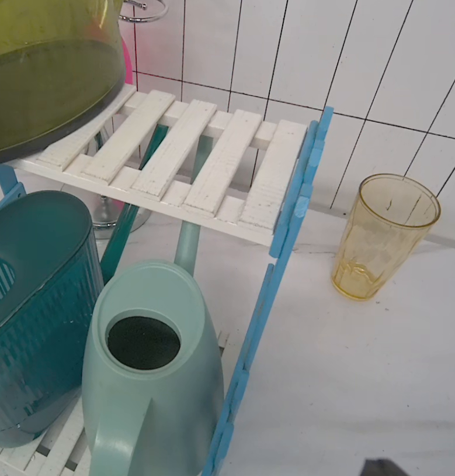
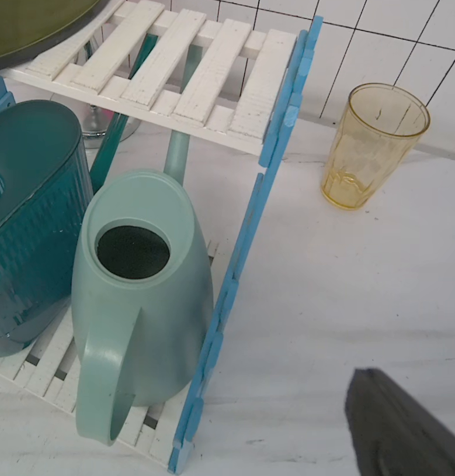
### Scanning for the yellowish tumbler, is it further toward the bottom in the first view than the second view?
Yes

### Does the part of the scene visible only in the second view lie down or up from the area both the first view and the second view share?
Down

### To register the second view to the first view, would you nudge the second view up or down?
Down

